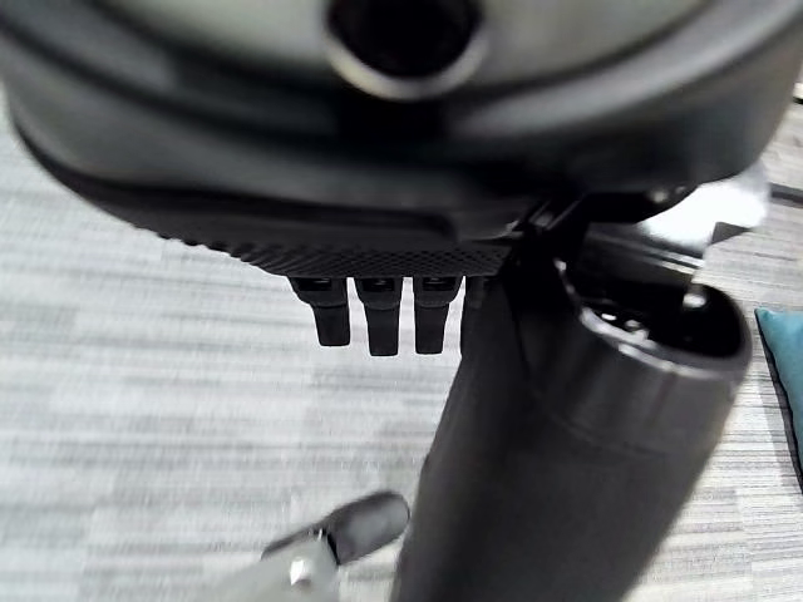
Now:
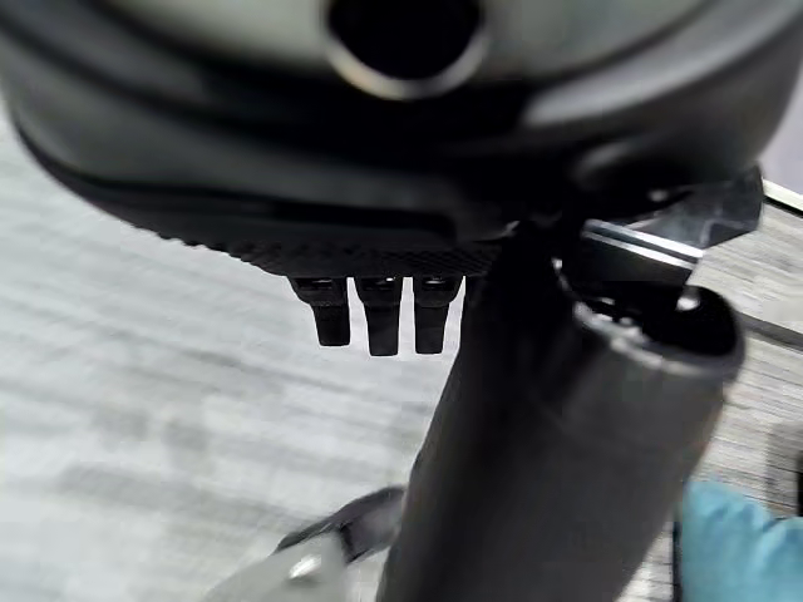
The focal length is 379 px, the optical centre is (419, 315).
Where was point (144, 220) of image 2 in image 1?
on the gripper
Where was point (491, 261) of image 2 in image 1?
on the gripper
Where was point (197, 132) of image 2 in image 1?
on the gripper
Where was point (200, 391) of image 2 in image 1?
hidden
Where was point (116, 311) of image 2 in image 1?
hidden
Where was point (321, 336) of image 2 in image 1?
on the gripper
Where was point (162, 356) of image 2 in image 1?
hidden
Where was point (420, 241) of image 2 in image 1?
on the gripper
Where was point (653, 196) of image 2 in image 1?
on the gripper
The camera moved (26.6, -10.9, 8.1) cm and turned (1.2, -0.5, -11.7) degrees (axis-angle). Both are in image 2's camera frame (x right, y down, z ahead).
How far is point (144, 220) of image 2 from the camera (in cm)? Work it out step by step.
Match in image 1: it moves with the camera, so can't triangulate
Depth ≈ 6.4 cm
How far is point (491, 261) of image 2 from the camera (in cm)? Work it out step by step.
Match in image 1: it moves with the camera, so can't triangulate
Depth ≈ 7.8 cm
